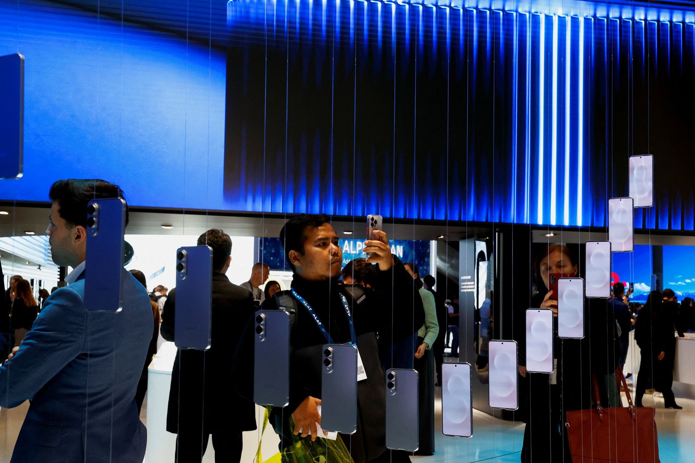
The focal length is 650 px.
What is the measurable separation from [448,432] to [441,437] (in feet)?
7.68

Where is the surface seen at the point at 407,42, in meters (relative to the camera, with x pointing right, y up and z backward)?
(0.39, 1.23, -4.23)

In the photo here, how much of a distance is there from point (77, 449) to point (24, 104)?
89.1 inches

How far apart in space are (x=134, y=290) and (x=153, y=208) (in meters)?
1.71

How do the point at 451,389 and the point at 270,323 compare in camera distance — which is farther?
the point at 451,389

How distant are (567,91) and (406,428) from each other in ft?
11.6

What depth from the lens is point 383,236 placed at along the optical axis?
8.57ft

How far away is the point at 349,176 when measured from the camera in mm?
4031

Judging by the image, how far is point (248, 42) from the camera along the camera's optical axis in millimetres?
3752

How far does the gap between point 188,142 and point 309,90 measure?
782 mm

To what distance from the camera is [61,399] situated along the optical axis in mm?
1611

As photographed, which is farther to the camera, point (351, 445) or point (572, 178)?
point (572, 178)

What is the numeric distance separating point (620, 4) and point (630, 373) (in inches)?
180

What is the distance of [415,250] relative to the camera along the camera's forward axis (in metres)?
5.40

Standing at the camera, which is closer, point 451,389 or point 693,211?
point 451,389

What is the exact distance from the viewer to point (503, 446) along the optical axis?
4.82 meters

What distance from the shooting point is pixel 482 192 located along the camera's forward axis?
4844mm

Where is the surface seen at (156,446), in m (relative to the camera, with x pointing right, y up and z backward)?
(-1.01, -1.13, -3.42)

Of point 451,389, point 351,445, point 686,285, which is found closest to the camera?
point 351,445

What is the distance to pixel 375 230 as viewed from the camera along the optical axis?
2.64 metres

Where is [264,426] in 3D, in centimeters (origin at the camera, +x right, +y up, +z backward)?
(-28, -65, -217)

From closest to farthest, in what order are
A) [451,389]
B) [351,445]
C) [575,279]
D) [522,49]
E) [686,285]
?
[351,445]
[451,389]
[575,279]
[522,49]
[686,285]

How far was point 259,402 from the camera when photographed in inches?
86.7
